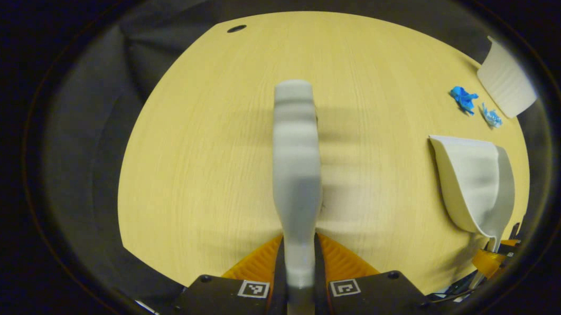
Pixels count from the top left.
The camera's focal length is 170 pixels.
dist the spot at (265, 109) to the desk at pixel (198, 153) (centimetres):
11.0
the desk at pixel (198, 153) distance from viewpoint (centimetres):
20.5
range to the spot at (395, 231) (centimetres):
14.4
